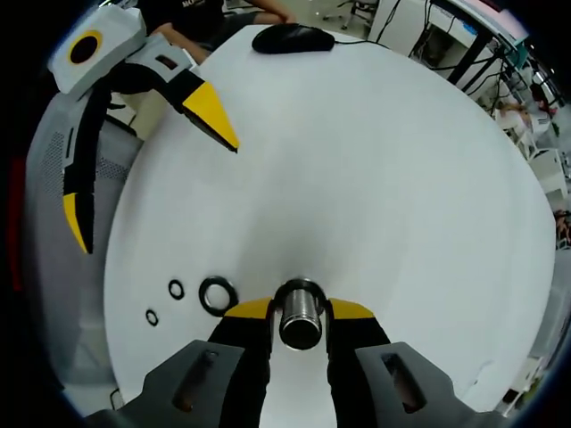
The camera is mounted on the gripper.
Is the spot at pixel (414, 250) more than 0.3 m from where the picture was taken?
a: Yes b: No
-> b: No
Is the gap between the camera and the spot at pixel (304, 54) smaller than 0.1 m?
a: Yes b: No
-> b: No
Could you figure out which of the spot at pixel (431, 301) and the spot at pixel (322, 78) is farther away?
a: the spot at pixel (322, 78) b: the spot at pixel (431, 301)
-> a: the spot at pixel (322, 78)
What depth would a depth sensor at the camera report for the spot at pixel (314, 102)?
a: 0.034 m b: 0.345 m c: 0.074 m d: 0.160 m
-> d: 0.160 m
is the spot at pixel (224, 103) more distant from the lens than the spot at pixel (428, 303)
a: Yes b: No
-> a: Yes
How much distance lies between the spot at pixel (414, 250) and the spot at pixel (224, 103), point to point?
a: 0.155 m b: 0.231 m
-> b: 0.231 m
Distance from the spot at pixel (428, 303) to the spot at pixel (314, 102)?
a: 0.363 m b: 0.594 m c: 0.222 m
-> c: 0.222 m
